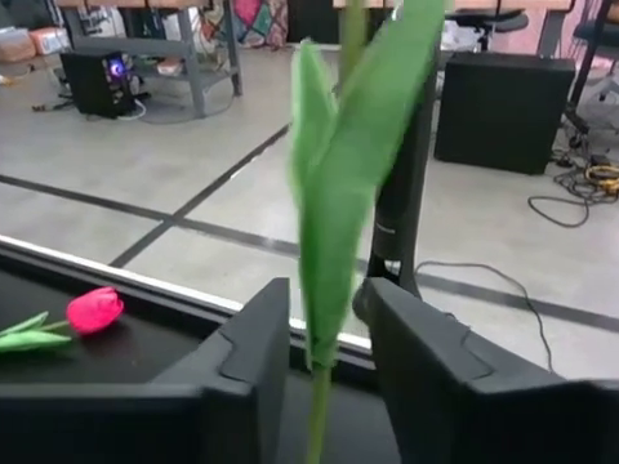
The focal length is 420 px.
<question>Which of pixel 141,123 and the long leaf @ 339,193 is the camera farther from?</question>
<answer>Pixel 141,123</answer>
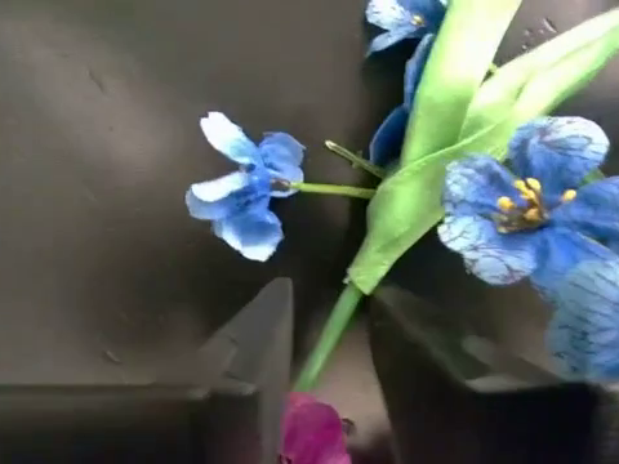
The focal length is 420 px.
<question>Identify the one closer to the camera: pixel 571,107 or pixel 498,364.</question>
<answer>Pixel 498,364</answer>
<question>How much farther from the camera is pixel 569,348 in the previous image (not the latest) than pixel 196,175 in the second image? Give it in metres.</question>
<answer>1.27 m</answer>
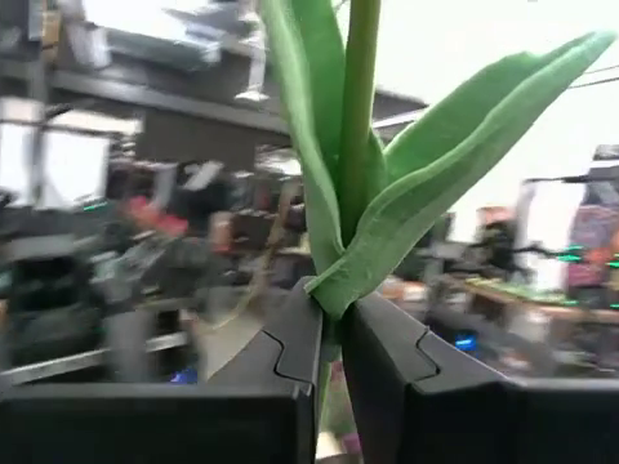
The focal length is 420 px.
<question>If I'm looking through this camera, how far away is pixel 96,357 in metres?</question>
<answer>0.28 m</answer>
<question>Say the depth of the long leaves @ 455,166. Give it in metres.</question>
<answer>0.09 m</answer>
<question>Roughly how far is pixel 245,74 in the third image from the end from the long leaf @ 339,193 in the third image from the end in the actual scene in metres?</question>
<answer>4.40 m</answer>
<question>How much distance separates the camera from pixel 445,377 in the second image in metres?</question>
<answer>0.06 m</answer>
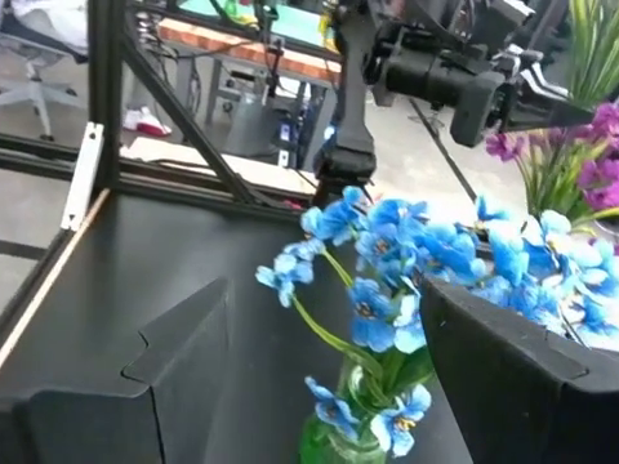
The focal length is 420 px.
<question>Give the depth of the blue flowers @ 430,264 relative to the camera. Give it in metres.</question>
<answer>0.20 m</answer>
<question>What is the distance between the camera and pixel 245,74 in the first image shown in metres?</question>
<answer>4.14 m</answer>
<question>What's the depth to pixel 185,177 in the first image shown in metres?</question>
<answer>2.42 m</answer>
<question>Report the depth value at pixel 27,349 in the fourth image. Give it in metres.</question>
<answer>0.40 m</answer>
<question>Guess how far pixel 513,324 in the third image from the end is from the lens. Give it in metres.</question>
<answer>0.11 m</answer>
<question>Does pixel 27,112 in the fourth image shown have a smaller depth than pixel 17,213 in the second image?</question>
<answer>No</answer>
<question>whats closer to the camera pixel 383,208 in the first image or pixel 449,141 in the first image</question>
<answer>Pixel 383,208 in the first image</answer>
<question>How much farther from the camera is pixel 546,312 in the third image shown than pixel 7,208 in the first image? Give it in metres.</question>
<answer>0.74 m</answer>
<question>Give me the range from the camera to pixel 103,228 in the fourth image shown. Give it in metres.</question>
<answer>0.57 m</answer>
